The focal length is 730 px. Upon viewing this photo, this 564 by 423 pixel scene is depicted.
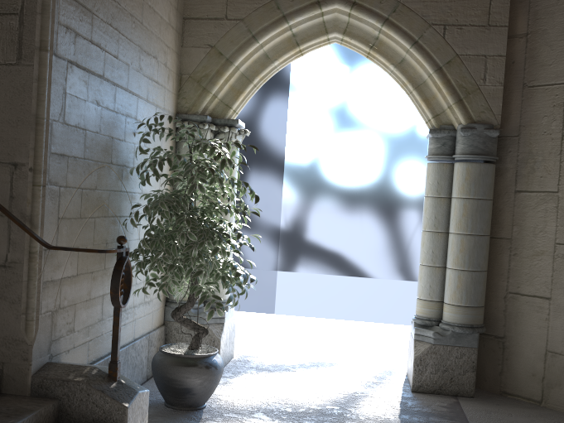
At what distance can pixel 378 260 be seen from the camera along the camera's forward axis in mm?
6682

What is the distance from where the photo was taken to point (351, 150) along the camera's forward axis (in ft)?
22.0

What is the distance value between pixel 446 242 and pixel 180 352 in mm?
1982

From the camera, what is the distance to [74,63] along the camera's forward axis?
3.23 meters

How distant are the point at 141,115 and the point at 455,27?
2102 millimetres

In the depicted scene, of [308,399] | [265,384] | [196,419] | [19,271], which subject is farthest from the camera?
[265,384]

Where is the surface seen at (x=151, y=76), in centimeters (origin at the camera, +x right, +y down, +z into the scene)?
(-77, -80, 437)

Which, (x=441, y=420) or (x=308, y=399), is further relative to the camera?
(x=308, y=399)

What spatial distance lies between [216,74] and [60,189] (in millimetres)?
2045

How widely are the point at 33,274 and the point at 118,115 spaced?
115cm

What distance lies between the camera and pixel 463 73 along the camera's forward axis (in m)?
4.78

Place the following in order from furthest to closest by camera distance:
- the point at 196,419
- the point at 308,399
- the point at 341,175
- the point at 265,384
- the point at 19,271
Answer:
the point at 341,175
the point at 265,384
the point at 308,399
the point at 196,419
the point at 19,271

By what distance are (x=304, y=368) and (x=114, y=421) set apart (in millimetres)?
2500

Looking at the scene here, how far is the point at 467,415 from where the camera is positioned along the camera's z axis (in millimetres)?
4282

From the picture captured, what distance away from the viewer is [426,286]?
4.95 m

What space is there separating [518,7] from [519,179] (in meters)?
1.14

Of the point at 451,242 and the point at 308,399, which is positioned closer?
the point at 308,399

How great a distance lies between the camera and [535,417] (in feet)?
14.3

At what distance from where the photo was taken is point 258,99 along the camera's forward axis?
268 inches

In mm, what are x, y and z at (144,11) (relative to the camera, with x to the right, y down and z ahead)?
(-774, -1127, 4160)

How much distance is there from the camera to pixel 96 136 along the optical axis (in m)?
3.54

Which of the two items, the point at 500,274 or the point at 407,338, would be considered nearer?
the point at 500,274

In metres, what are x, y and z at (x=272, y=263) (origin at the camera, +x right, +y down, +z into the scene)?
(-0.09, 0.49, 6.79)
